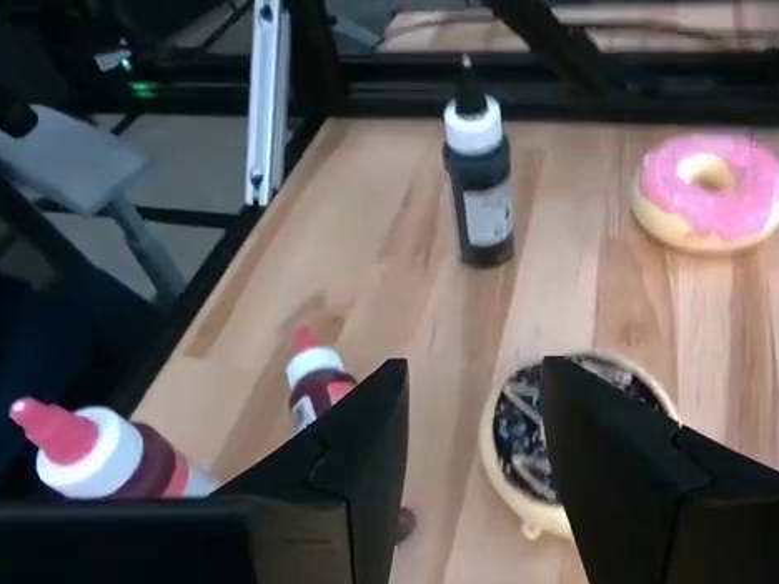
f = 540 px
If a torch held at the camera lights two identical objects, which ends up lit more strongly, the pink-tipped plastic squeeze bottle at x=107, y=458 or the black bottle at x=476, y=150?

The pink-tipped plastic squeeze bottle

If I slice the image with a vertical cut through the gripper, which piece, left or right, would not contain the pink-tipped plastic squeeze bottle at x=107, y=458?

Right

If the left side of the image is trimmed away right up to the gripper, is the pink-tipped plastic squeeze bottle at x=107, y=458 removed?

Yes

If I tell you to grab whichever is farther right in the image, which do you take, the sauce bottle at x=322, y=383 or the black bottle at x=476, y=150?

The black bottle

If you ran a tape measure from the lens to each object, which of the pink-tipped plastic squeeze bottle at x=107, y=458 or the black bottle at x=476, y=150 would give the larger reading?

The black bottle

